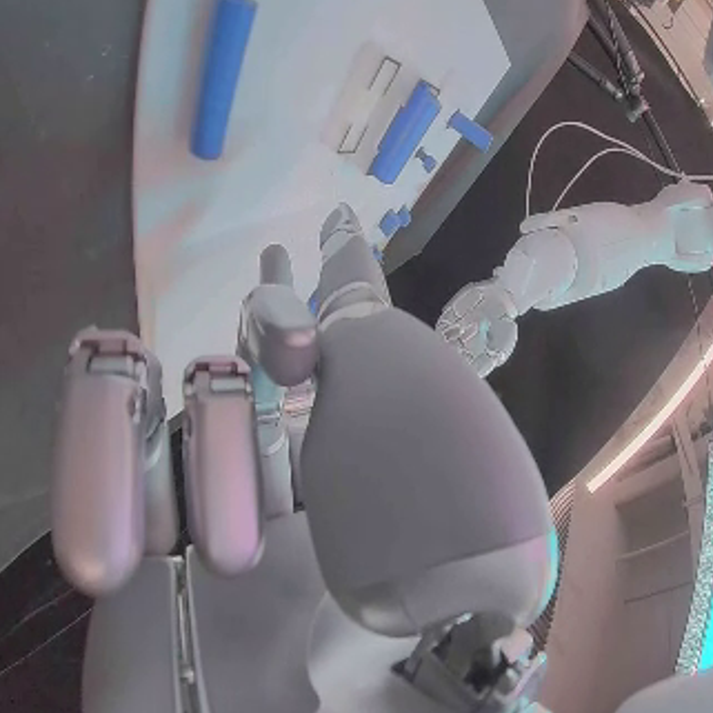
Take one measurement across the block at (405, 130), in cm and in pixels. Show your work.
Real size ≈ 6.5 cm
Endpoints: (376, 178), (434, 86)
Size in the image = √((434 − 376)² + (178 − 86)²) = 109 px
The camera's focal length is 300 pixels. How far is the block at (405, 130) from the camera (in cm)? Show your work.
Depth = focal length × real size / size in the image = 300 × 6.5 / 109 = 17.9 cm
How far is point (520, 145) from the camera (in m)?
0.607
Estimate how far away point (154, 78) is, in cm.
7.7
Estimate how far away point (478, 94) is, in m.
0.273
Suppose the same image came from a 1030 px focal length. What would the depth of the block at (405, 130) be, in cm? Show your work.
Depth = focal length × real size / size in the image = 1030 × 6.5 / 109 = 61.4 cm
